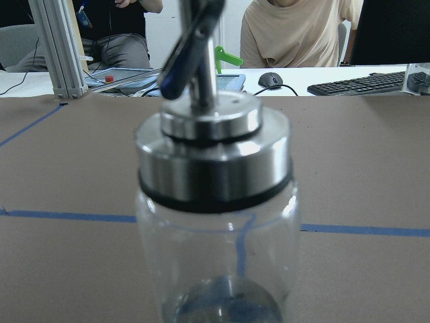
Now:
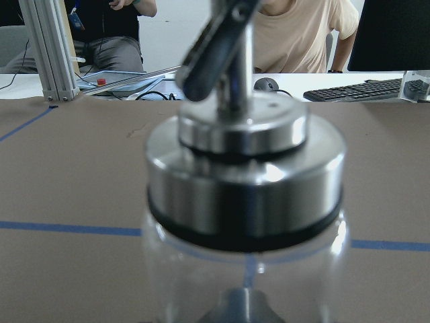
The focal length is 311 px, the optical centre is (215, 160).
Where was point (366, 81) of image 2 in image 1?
[371, 74]
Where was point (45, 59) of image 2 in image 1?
[54, 58]
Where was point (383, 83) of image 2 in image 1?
[388, 76]
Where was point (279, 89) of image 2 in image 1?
[283, 83]
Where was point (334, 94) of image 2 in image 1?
[338, 88]
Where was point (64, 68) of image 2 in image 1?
[73, 67]
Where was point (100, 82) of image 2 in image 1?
[108, 79]
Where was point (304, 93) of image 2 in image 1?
[308, 88]
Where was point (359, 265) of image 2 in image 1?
[346, 248]
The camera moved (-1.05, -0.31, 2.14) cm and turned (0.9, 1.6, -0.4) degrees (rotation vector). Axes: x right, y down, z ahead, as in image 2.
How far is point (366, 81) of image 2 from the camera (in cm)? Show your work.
Match in image 1: (371, 74)
Lens distortion: small
Without the rotation = (371, 74) rotated by (-0.9, -1.6, 0.4) degrees = (360, 81)
Parallax in x = 360 - 366 = -6 px, too small to triangulate
Depth by eye ≈ 107.2 cm
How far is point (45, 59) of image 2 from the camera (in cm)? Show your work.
Match in image 1: (54, 58)
Lens distortion: small
Without the rotation = (54, 58) rotated by (-0.9, -1.6, 0.4) degrees = (44, 61)
Parallax in y = 61 - 59 = 2 px, too small to triangulate
Depth by eye ≈ 60.3 cm
